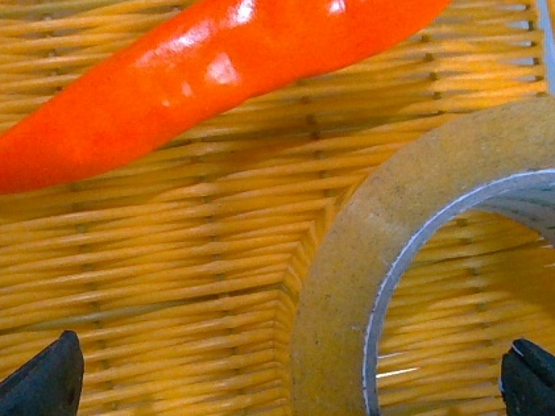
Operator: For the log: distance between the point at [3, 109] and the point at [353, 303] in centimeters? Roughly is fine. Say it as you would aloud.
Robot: Eleven centimetres.
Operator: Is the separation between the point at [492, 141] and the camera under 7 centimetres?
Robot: No.
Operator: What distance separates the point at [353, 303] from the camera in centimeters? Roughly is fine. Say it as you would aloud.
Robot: Ten centimetres.
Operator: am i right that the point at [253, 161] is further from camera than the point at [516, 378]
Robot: Yes.
